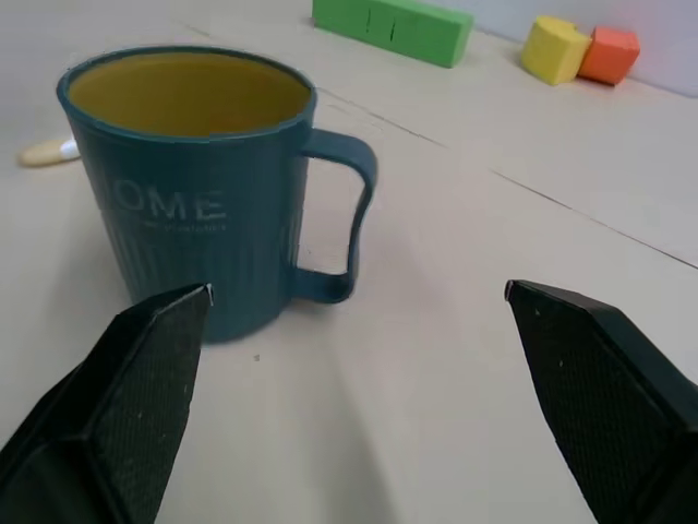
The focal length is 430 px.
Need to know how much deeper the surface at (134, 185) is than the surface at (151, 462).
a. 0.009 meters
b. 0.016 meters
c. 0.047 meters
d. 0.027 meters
c
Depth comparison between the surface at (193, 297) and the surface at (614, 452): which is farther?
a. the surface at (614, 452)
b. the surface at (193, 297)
b
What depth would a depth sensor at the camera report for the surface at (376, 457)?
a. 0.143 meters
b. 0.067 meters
a
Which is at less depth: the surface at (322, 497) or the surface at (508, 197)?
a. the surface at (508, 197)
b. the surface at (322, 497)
b
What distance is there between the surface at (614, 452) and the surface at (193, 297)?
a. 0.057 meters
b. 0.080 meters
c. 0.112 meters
b
